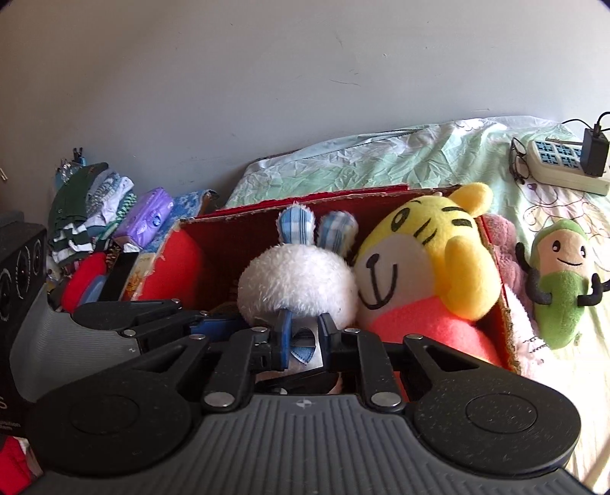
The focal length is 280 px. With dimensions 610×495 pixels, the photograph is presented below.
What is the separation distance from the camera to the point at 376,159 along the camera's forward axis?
0.48m

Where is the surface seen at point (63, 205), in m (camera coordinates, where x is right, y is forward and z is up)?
(-0.598, 0.512, 0.103)

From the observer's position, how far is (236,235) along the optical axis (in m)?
0.28

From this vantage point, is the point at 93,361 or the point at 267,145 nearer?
the point at 93,361

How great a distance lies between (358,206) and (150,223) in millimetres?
518

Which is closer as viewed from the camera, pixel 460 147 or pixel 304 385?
pixel 304 385

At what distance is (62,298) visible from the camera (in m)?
0.46

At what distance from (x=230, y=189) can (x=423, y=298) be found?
668mm

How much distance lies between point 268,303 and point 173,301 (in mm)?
84

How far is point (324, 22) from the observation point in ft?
1.32

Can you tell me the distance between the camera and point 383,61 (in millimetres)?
441

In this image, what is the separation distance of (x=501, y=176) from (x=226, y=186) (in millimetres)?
637

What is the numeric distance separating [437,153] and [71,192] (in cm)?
81.6

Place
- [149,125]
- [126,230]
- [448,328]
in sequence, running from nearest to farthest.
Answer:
[448,328] < [126,230] < [149,125]

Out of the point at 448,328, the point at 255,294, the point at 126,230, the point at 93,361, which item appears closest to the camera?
the point at 93,361

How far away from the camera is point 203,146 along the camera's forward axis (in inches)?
25.43

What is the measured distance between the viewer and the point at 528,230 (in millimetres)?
279

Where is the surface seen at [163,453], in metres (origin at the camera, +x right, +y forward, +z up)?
(-0.025, 0.036, -0.036)

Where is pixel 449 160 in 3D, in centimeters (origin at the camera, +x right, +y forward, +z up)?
(24.2, 41.8, 14.5)

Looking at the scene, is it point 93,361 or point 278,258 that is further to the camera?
point 278,258

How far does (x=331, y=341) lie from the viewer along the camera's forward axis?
102mm

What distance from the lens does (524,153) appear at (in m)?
0.36

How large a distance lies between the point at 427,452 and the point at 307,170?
0.52 meters
